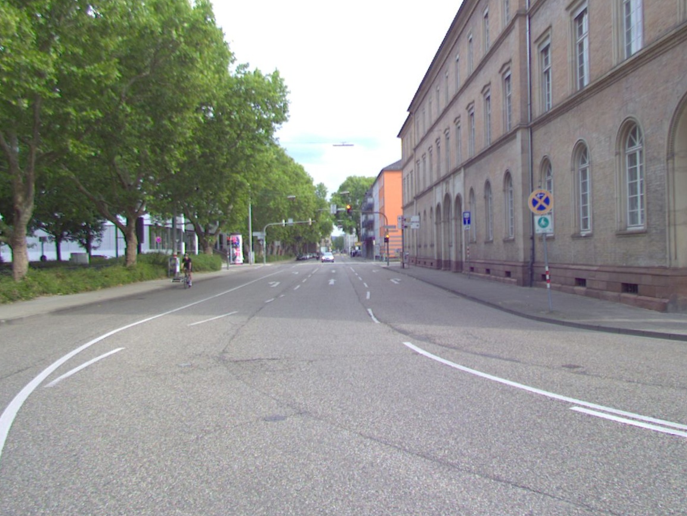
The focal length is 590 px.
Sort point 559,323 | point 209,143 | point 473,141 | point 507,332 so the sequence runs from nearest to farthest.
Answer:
1. point 507,332
2. point 559,323
3. point 473,141
4. point 209,143

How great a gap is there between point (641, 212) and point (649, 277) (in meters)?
2.59

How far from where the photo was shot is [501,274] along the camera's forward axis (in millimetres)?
24769

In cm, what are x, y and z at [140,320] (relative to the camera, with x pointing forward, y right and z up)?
(1562, -510, -153)

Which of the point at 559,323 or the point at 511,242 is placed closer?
the point at 559,323

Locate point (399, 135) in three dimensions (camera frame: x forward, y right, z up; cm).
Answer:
(6220, 600, 1249)

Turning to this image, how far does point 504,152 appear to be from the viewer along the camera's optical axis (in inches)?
954

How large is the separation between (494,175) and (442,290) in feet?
18.7

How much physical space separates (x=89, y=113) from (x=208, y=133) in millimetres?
12959

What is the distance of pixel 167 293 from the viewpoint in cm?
2929

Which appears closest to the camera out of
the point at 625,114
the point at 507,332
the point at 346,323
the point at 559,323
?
the point at 507,332

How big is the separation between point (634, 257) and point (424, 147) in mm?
32527

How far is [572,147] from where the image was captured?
1790 cm

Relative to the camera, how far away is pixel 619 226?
593 inches

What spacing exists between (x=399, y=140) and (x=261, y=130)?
31.0m

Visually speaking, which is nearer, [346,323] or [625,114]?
[346,323]

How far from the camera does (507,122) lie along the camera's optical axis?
24.5m

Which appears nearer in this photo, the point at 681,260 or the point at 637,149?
the point at 681,260

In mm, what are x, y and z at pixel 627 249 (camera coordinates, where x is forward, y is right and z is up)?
(14643, 7246, 194)

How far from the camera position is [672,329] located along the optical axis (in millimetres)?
10308

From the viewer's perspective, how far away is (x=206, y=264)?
52.4 meters

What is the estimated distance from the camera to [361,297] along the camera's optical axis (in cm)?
2033

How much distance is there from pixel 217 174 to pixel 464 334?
28454 millimetres
